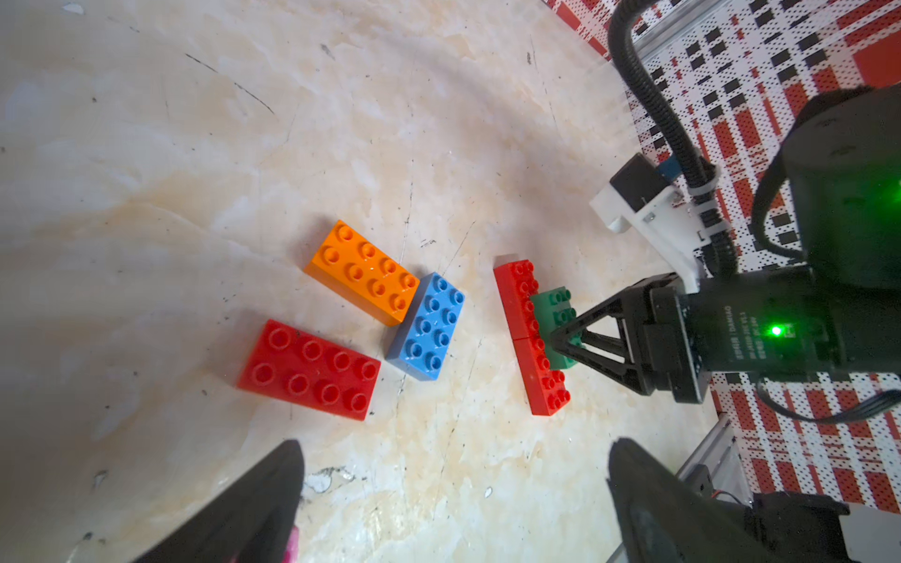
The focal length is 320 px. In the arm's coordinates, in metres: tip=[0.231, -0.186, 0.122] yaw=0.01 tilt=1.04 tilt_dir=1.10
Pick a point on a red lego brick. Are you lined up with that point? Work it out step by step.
Red lego brick: pixel (301, 370)
Going straight down, the gripper lands at: (331, 440)
Gap right in the image ≈ -0.026 m
Gap up in the image ≈ 0.031 m
Image right, in the arm's axes = (cos(yaw), sin(yaw)) = (cos(0.01), sin(0.01)) = (1.000, 0.010)
Image up, in the arm's axes = (-sin(yaw), cos(yaw)) = (-0.010, 1.000)
Move = gap right × image right + gap up × image up = -0.026 × (1.000, 0.010) + 0.031 × (-0.010, 1.000) = (-0.026, 0.031) m
Goal = tip + move = (0.231, -0.186) + (-0.026, 0.031) = (0.205, -0.155) m
Distance to move = √((-0.026)² + 0.031²) = 0.040 m
Lined up (within 0.02 m)? 0.040 ≥ 0.02, so no
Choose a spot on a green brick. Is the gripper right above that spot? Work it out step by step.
Green brick: pixel (555, 311)
Going straight down, the gripper lands at: (331, 440)
Gap right in the image ≈ 0.165 m
Gap up in the image ≈ 0.091 m
Image right, in the arm's axes = (cos(yaw), sin(yaw)) = (cos(0.01), sin(0.01)) = (1.000, 0.010)
Image up, in the arm's axes = (-sin(yaw), cos(yaw)) = (-0.010, 1.000)
Move = gap right × image right + gap up × image up = 0.165 × (1.000, 0.010) + 0.091 × (-0.010, 1.000) = (0.164, 0.093) m
Goal = tip + move = (0.231, -0.186) + (0.164, 0.093) = (0.395, -0.093) m
Distance to move = √(0.164² + 0.093²) = 0.189 m
Lined up (within 0.02 m)? 0.189 ≥ 0.02, so no
